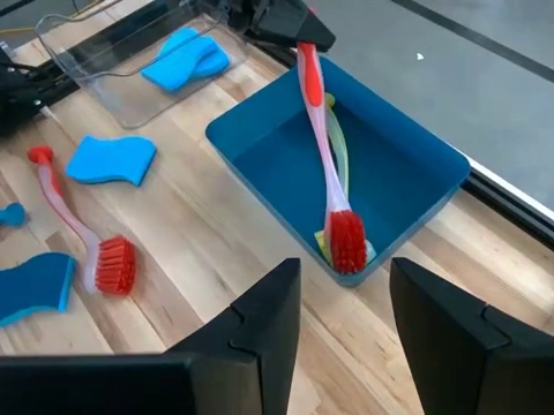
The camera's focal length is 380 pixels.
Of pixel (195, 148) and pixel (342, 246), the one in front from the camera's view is pixel (342, 246).
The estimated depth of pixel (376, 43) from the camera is 1846 mm.
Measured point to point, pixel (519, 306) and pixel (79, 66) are 712 mm apart.
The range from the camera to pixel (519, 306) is 353 mm.
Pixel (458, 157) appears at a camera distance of 375 mm.
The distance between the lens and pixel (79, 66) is 636 mm.
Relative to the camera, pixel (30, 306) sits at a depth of 439 mm.
